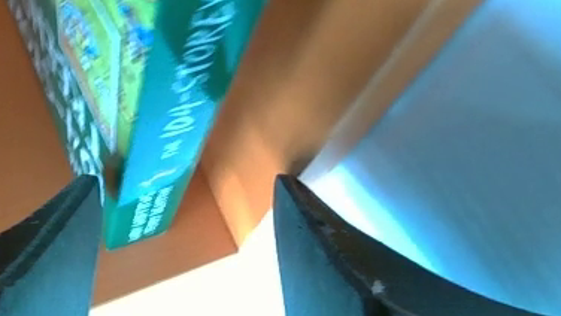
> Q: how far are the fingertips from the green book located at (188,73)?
I estimate 1.8in.
